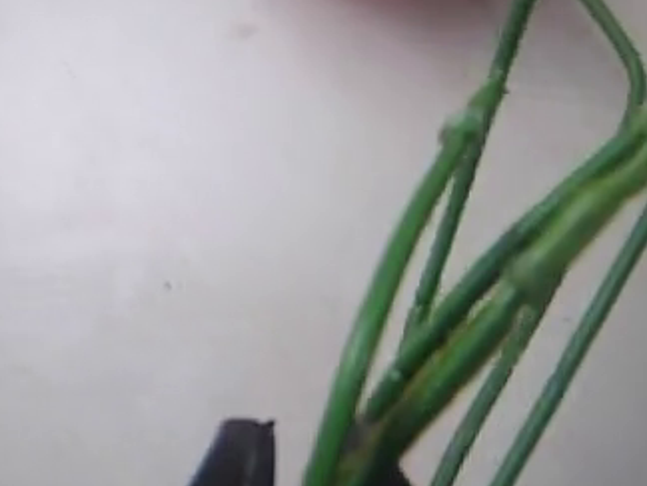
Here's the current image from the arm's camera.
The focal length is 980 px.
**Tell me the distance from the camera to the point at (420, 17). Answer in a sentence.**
From the lens, the point at (420, 17) is about 22.7cm away.

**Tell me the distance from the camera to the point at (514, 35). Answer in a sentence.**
From the lens, the point at (514, 35) is about 22.2cm away.

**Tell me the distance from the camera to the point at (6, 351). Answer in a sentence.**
From the lens, the point at (6, 351) is about 21.5cm away.

